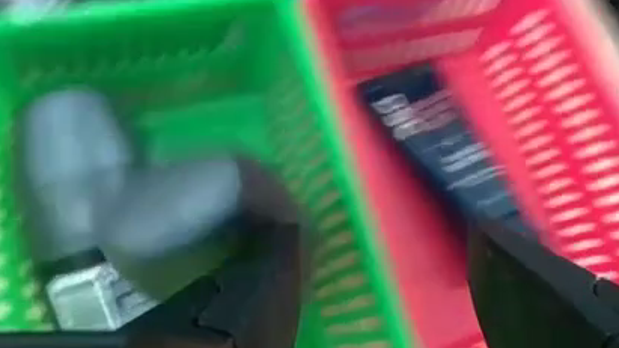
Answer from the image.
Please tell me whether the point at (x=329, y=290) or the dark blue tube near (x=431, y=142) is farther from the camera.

The dark blue tube near (x=431, y=142) is the farther one.

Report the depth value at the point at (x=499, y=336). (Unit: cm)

It's roughly 8.7 cm from the lens.

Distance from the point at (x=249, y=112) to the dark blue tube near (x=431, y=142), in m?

Roughly 0.079 m.

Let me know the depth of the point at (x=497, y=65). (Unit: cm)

That's 22.2 cm.

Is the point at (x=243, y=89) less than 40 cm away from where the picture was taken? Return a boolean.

True

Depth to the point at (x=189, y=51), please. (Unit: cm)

It's 17.9 cm away.

